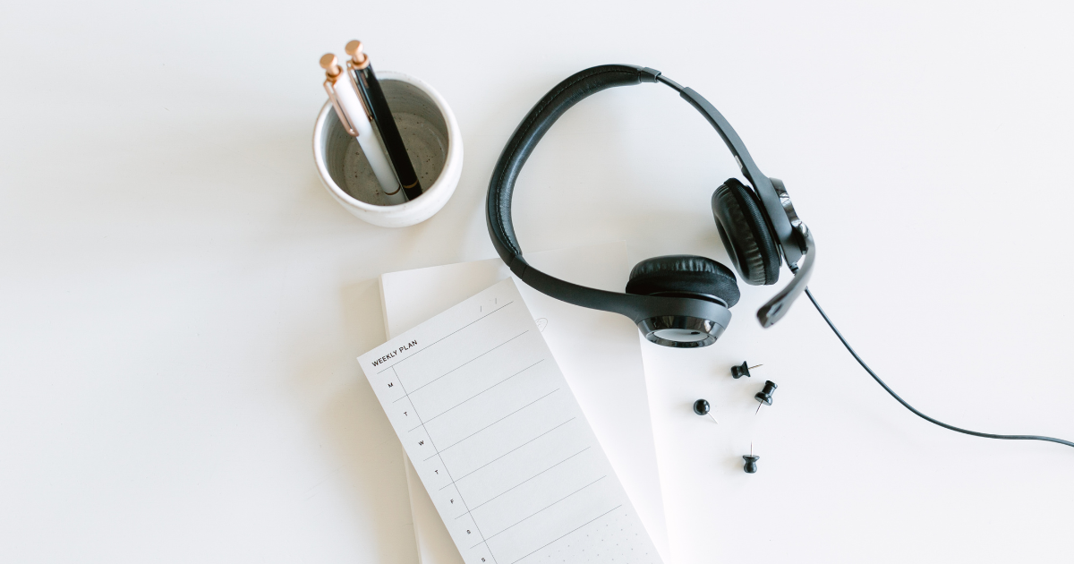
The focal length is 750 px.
Which has the lower depth value, the black pen @ <382, 118> or the concrete pen holder?
Answer: black pen
the depth at the white pen with rose gold clip @ <360, 127> (inches)? Leave out the unit.
Answer: 15.0
What would the black headphones measure tip to tip (inches)? Leave out the unit.
Answer: 7.3
What is the true 3D distance from the black headphones @ <672, 277> to the concrete pen holder @ <421, 147> (inches)? Leave out the unit.
Answer: 6.7
The white pen with rose gold clip @ <360, 127> — how wide is it in reality (inches)? Leave out the unit.
Answer: 0.5
What does the black pen @ <382, 118> measure across (inches)? Leave out the unit.
Answer: 0.4
Does the concrete pen holder surpass 2 inches in width? (yes/no)
Answer: yes
Camera-to-black headphones range (inches)? Leave out the unit.
Answer: 16.4
